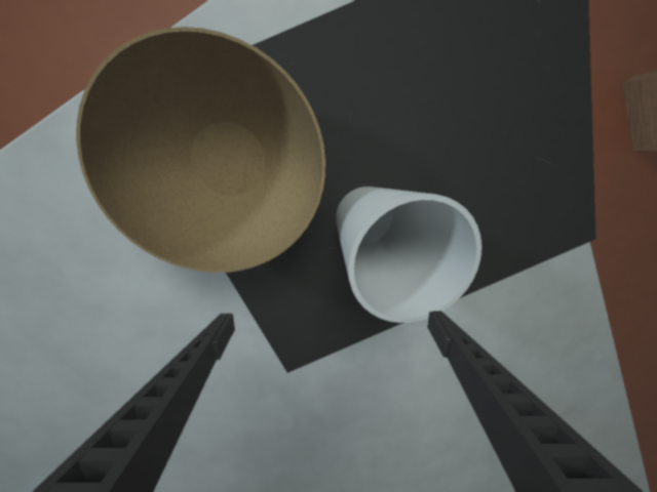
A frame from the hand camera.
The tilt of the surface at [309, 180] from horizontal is 69 deg.
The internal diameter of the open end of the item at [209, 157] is 13.7 cm.
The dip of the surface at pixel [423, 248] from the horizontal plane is 84 deg.
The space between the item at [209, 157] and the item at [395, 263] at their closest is 2.3 cm.
